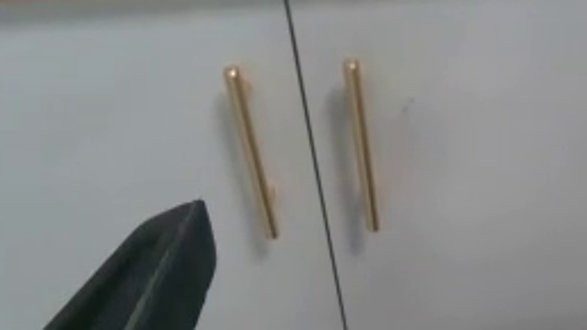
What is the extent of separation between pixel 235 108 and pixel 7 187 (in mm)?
211

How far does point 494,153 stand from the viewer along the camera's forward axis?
591mm

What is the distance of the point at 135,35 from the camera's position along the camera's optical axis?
21.64 inches

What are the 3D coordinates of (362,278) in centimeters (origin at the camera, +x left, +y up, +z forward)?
(-6.6, -10.5, 68.2)

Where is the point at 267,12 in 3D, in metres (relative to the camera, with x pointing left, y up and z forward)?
(0.014, 0.103, 0.534)

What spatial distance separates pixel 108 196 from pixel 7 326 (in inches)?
7.53

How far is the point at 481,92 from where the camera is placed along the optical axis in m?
0.557

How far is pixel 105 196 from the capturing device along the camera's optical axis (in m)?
0.635

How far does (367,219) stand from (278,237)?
90 millimetres

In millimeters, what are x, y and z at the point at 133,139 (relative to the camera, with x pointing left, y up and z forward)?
(117, 17, 601)

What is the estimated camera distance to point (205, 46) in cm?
55.2

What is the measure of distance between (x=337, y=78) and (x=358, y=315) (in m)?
0.259

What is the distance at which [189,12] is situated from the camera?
0.537 m

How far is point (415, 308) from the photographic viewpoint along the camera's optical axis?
70.4 centimetres

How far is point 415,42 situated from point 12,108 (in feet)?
0.968

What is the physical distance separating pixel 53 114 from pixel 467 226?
1.113 feet

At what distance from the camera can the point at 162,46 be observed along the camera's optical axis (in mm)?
554

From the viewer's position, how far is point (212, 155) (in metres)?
0.608
